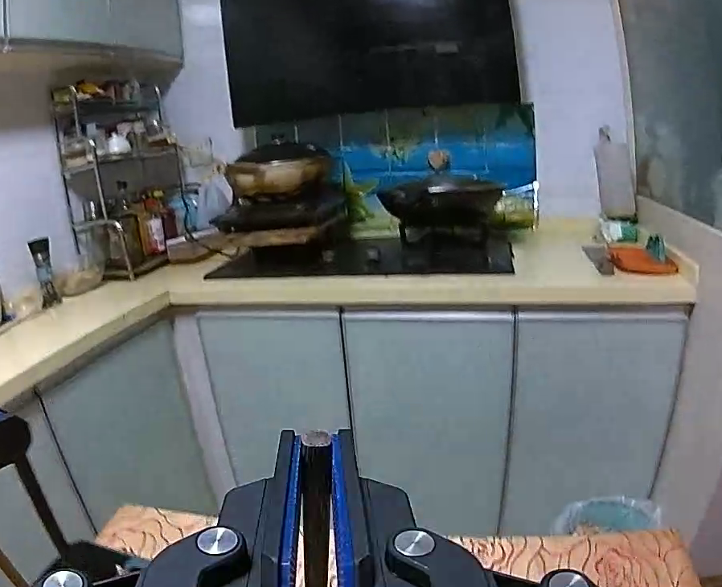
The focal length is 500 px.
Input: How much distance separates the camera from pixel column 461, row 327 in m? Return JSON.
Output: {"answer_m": 0.99}
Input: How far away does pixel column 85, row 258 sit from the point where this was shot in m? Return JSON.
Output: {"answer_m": 1.30}
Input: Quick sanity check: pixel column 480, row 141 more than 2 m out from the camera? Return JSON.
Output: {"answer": false}
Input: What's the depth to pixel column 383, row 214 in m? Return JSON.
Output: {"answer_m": 1.54}
